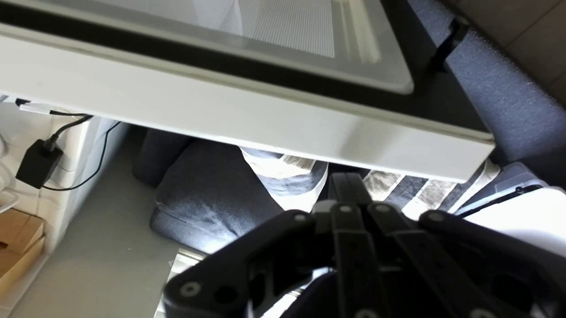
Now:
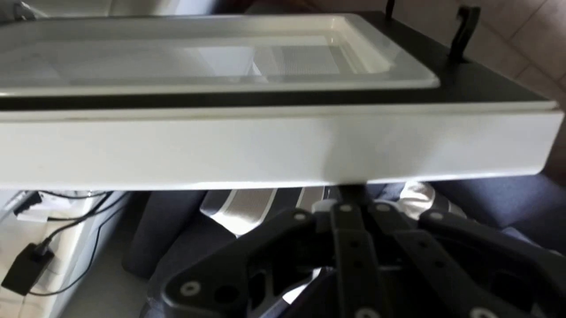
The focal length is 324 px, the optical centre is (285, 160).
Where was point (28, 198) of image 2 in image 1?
hidden
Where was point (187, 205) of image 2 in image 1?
hidden
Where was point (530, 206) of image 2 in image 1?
[544, 141]
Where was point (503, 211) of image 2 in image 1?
[514, 145]
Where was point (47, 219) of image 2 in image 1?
[51, 112]
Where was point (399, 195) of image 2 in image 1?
hidden
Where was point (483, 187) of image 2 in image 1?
[498, 120]
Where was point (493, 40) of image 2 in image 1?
out of view
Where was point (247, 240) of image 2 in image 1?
on the gripper
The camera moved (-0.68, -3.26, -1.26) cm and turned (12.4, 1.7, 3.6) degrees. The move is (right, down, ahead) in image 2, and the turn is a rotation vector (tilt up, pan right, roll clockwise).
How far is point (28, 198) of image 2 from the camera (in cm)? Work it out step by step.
Same point in image 1: hidden, so can't triangulate
Depth by eye ≈ 48.0 cm
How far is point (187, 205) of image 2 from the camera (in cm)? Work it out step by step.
Same point in image 1: hidden, so can't triangulate
Depth by eye ≈ 89.1 cm
